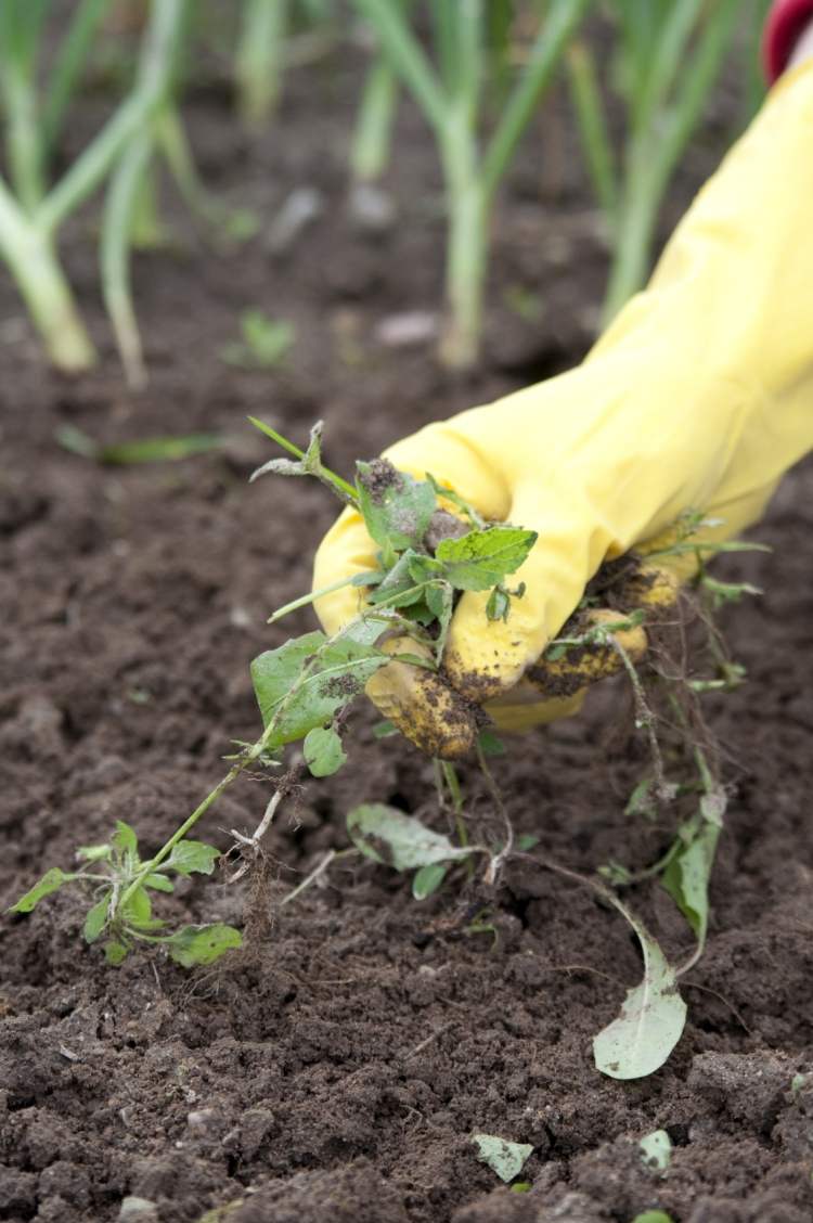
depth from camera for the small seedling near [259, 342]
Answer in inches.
46.2 in
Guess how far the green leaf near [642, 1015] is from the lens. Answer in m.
0.717 m
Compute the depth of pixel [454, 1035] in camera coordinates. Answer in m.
0.716 m
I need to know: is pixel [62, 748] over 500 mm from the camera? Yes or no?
yes
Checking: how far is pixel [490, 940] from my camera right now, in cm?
75.2 cm
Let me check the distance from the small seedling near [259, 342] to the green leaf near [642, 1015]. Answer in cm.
56.5 cm
